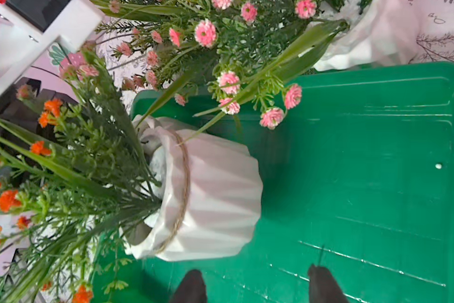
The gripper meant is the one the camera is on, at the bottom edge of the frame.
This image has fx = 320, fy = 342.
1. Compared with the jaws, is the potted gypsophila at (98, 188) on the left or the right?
left
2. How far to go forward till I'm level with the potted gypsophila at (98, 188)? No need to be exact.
74 millimetres
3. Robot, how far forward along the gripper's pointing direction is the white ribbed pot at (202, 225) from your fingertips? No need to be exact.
86 millimetres
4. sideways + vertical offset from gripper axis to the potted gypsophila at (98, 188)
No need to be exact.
87 millimetres left, 25 millimetres down
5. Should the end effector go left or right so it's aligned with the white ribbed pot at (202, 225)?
left
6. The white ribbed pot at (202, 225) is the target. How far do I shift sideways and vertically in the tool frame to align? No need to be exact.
35 millimetres left, 62 millimetres down
